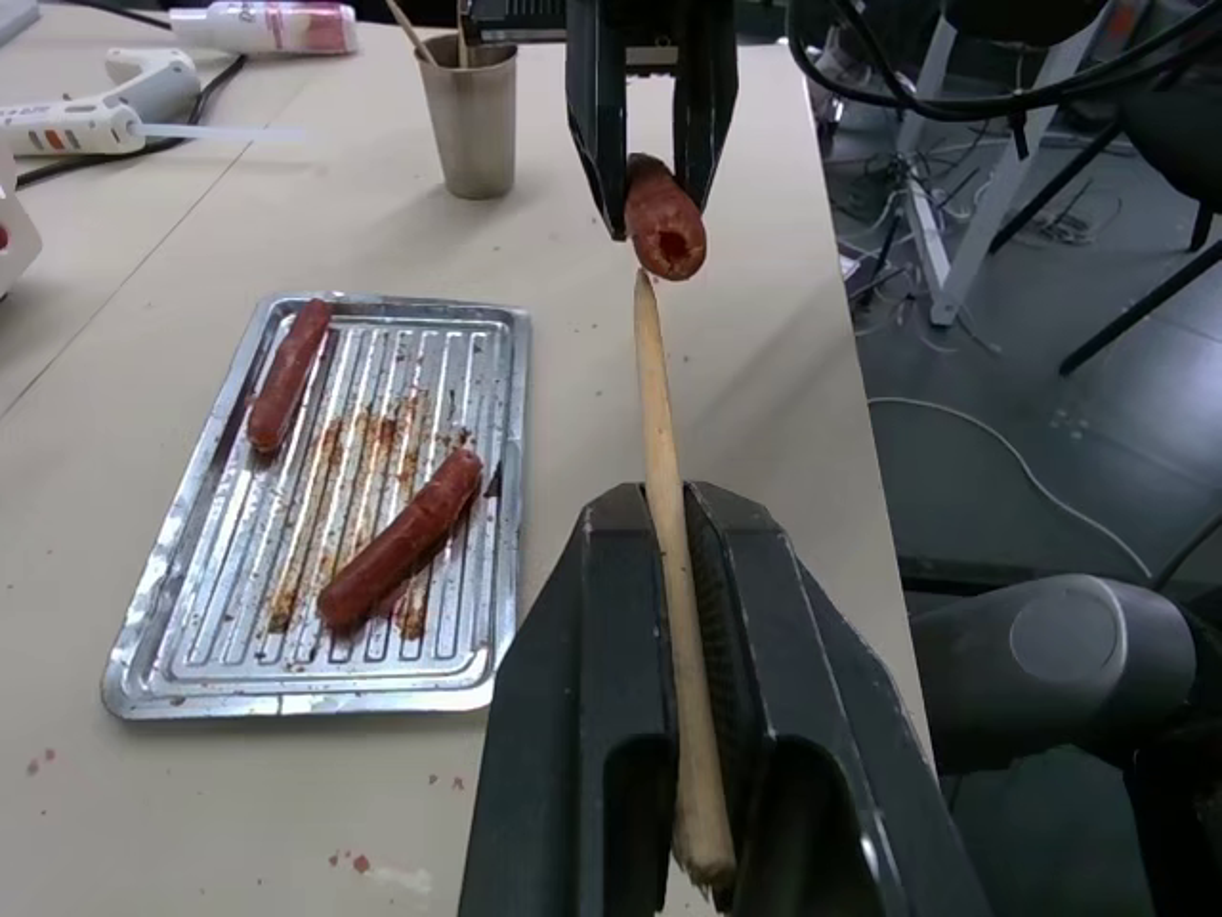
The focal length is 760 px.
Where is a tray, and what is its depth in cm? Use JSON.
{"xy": [485, 344], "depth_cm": 37.8}
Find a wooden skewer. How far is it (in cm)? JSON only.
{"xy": [657, 449], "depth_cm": 10.4}
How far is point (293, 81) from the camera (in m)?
0.620
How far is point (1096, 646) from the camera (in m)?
0.379
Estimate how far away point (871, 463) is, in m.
0.340
